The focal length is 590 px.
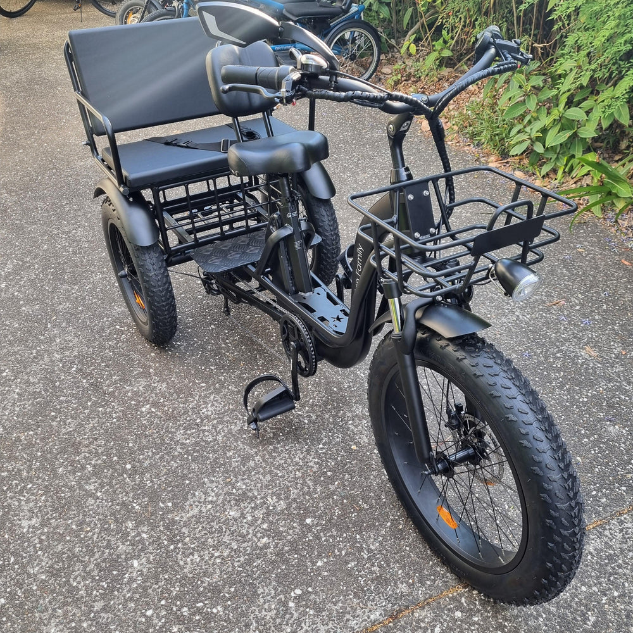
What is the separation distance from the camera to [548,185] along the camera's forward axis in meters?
4.01

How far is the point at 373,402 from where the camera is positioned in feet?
6.21

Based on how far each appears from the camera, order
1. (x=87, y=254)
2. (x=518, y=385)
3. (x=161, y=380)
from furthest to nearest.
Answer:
1. (x=87, y=254)
2. (x=161, y=380)
3. (x=518, y=385)

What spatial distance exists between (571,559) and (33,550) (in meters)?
1.68

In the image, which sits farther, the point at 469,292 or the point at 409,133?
the point at 409,133

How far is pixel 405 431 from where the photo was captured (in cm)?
197

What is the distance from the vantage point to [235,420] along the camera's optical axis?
2467 mm

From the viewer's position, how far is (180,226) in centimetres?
276

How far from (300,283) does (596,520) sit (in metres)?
1.36

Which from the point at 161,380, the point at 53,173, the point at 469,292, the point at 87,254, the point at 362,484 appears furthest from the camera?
the point at 53,173

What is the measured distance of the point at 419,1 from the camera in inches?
206

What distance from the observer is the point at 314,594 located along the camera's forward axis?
71.9 inches

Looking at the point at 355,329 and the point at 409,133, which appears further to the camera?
the point at 409,133

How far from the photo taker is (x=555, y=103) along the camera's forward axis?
409cm

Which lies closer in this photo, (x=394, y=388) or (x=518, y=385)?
(x=518, y=385)

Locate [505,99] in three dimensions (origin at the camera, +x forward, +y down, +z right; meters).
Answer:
(4.29, -1.58, 1.38)

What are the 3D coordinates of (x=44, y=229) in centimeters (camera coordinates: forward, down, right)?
(394, -58, -182)

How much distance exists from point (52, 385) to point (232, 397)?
2.75 ft

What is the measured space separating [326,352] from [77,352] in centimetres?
138

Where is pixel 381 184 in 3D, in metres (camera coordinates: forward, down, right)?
(4.21, -0.94, 0.46)

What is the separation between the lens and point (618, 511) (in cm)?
202

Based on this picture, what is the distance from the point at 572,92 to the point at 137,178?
304 cm

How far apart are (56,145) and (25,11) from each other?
16.8ft
